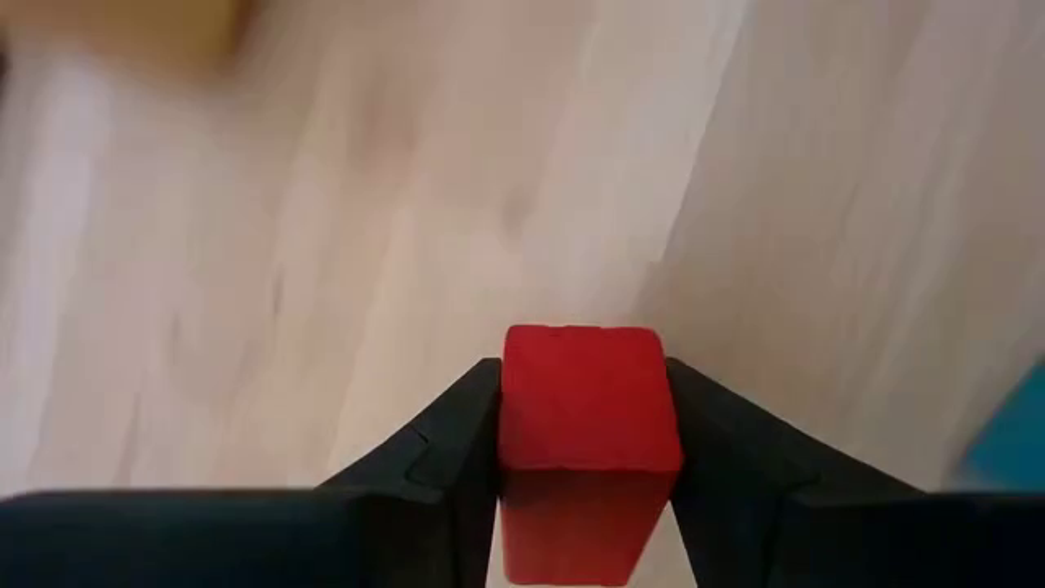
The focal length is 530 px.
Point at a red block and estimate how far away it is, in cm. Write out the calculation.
Pixel: (590, 449)
Edge pixels: (500, 454), (681, 454)
Apparent size = 681 - 500 = 181 px
True size ~ 2.8 cm
Depth = focal length * true size / apparent size = 530 * 2.8 / 181 = 8.2 cm
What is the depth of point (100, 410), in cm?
22.5
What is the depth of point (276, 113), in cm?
20.2
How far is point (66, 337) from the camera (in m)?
0.230
